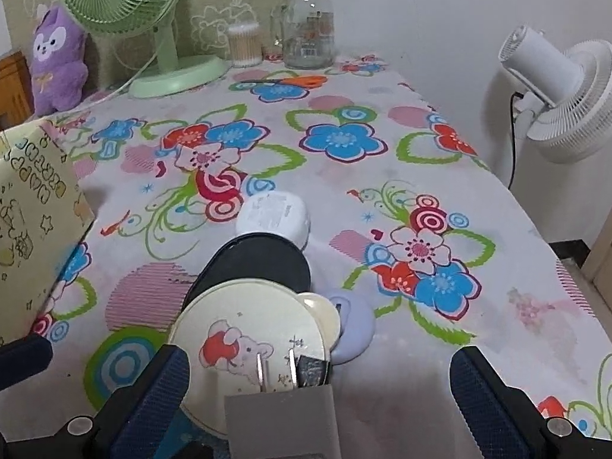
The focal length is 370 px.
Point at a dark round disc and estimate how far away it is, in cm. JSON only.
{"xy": [261, 266], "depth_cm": 17.7}
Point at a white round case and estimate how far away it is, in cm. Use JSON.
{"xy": [273, 213], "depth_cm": 22.4}
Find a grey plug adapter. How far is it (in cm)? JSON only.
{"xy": [286, 445], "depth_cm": 11.4}
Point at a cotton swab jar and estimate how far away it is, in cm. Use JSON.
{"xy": [244, 45], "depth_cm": 54.1}
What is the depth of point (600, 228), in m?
1.038
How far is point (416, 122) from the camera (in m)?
0.367
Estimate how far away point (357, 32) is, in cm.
61.4
